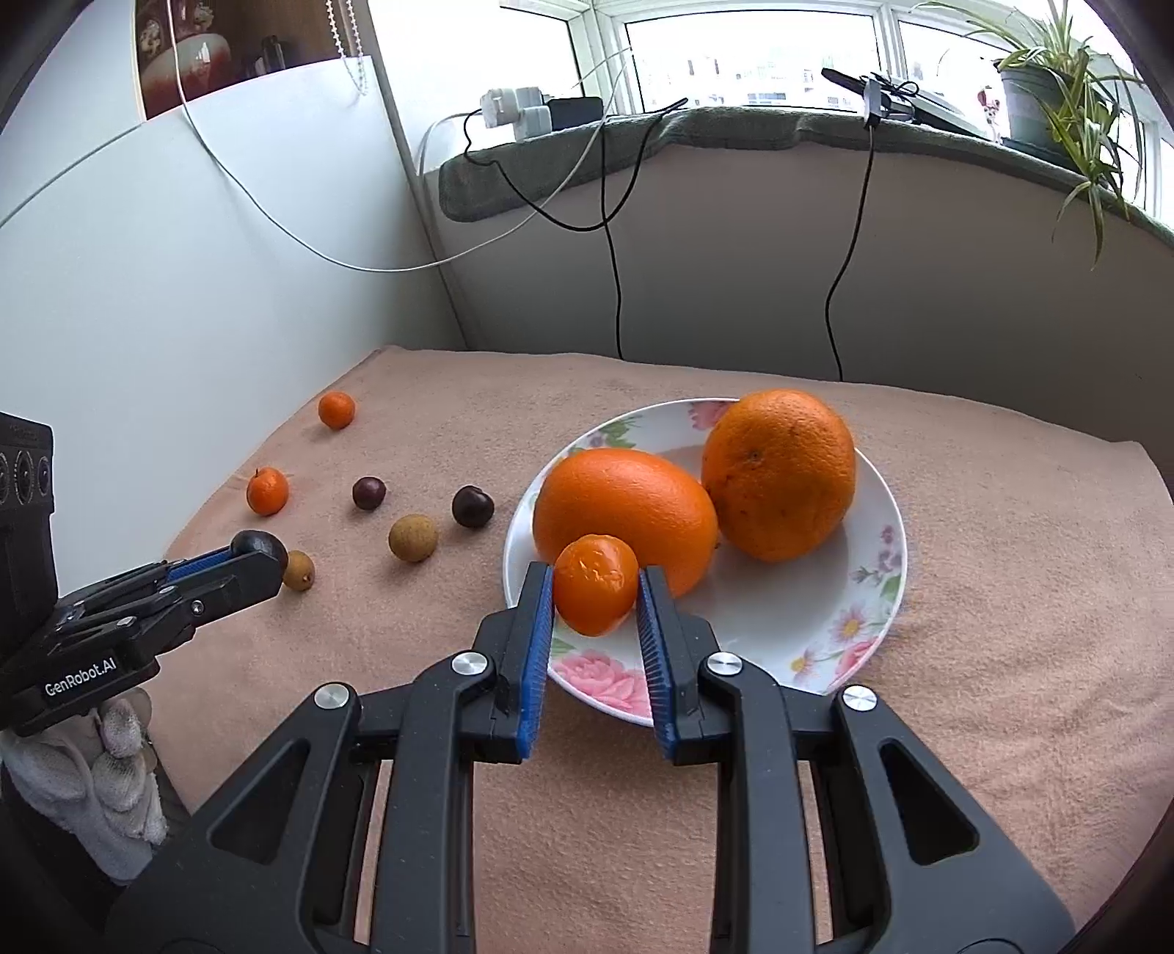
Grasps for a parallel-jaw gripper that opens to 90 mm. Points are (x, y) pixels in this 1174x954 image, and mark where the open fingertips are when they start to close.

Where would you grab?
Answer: [[467, 552], [489, 476]]

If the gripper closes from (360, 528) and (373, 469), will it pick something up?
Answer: Yes

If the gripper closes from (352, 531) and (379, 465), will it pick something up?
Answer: Yes

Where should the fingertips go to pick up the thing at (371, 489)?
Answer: [[366, 524], [369, 473]]

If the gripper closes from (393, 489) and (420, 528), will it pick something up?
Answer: No

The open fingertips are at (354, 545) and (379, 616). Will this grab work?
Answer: No

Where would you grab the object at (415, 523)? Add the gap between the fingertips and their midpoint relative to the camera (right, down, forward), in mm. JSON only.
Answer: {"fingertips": [[398, 578], [445, 514]], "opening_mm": 50, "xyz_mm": [-96, 47, 245]}

